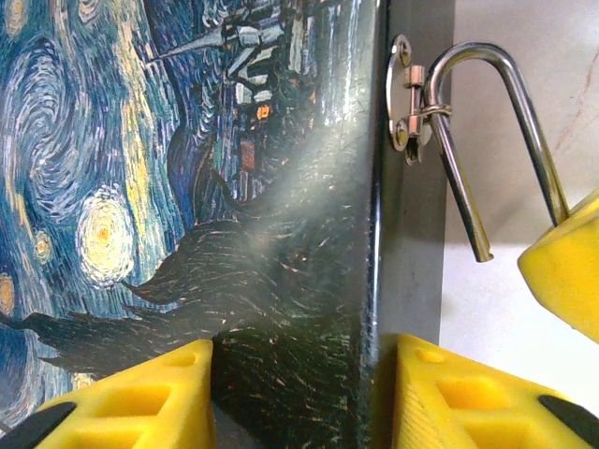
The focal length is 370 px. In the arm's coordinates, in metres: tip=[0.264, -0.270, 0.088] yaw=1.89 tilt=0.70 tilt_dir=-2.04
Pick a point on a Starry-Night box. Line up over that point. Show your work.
Starry-Night box: pixel (188, 187)
Going straight down, the gripper lands at: (306, 358)
Offset right in the picture ≈ -0.024 m
Offset up in the picture ≈ 0.044 m
Picture right, in the arm's axes = (cos(yaw), sin(yaw)) = (cos(1.89), sin(1.89)) = (-0.314, 0.949)
Picture up, in the arm's axes = (-sin(yaw), cos(yaw)) = (-0.949, -0.314)
Move = offset right × picture right + offset up × picture up = -0.024 × (-0.314, 0.949) + 0.044 × (-0.949, -0.314) = (-0.034, -0.037) m
Goal = tip + move = (0.264, -0.270) + (-0.034, -0.037) = (0.230, -0.307) m
Distance to move = √((-0.034)² + (-0.037)²) = 0.050 m
Lined up before moving (within 0.02 m)? 0.050 ≥ 0.02, so no
